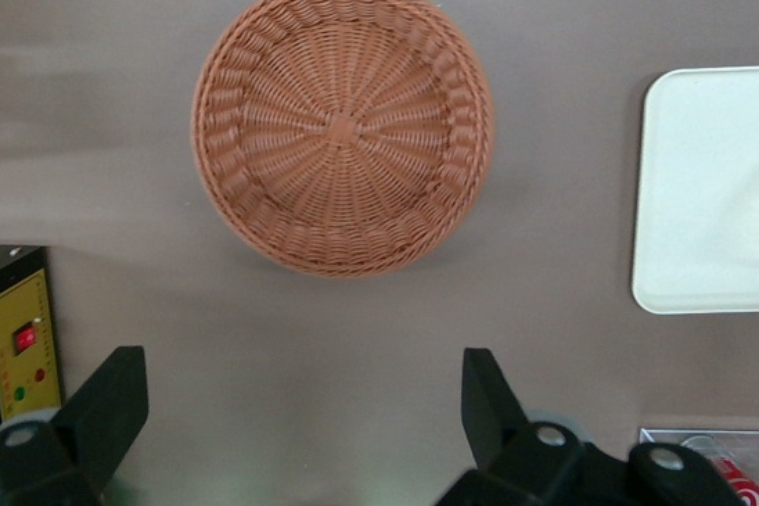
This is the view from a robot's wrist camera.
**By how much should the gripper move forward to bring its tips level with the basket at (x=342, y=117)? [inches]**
Approx. 16.1 in.

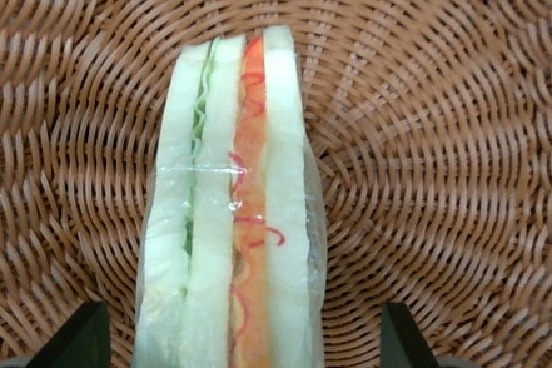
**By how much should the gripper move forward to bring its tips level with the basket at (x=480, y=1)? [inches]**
Approx. 2.1 in.

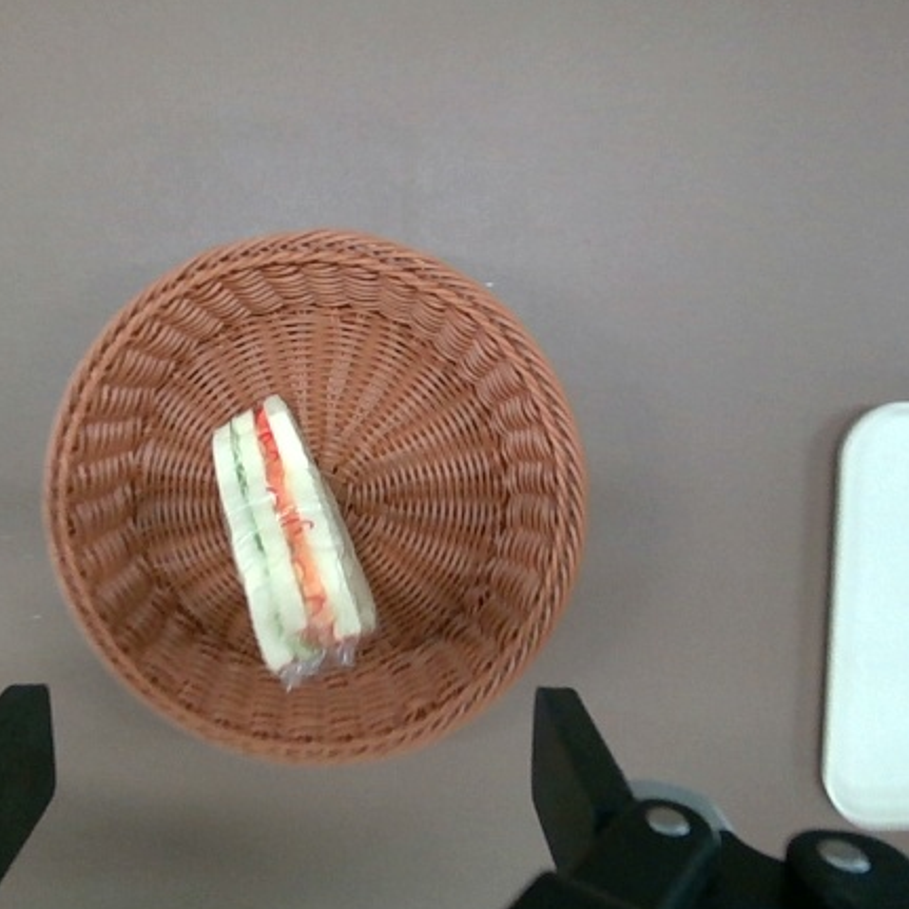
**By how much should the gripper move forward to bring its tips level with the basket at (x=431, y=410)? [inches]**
Approx. 12.5 in.

